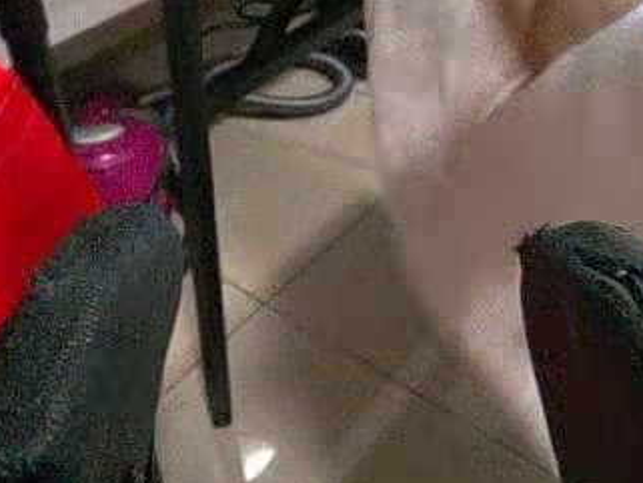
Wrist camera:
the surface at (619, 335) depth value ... 77 mm
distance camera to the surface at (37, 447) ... 60 mm
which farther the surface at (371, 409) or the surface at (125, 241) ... the surface at (371, 409)
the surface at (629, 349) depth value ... 75 mm
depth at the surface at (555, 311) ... 93 mm
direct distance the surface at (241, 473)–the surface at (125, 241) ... 925 mm
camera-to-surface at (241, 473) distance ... 968 mm
